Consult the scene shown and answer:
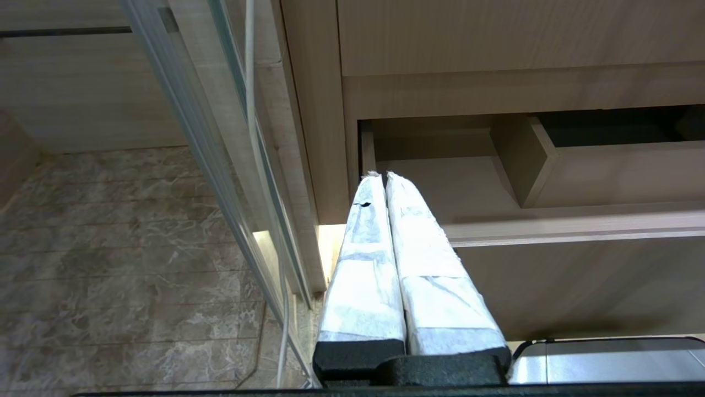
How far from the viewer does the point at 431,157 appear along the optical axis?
2.281 ft

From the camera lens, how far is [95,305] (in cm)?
74.3

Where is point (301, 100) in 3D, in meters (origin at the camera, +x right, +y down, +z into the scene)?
(-0.067, -0.136, 0.464)

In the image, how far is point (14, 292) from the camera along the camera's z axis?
0.771 meters

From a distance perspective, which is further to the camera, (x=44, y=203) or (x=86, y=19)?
(x=44, y=203)

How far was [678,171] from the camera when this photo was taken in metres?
0.574

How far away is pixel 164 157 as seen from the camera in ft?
3.432

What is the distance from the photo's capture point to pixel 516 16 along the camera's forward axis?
1.302ft

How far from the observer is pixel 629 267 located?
378mm

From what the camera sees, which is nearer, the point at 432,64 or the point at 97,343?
the point at 432,64

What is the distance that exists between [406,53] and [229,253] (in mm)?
614

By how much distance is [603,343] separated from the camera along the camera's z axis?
0.517 metres

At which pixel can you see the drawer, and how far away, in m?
(440,181), 0.653 m

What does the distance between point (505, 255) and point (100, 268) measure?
2.840 ft

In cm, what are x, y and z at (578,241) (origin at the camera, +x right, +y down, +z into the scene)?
(22.9, 3.8, 35.5)

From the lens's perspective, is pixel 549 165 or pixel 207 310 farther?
pixel 207 310

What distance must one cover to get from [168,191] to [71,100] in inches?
14.15

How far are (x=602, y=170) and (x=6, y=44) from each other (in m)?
1.297
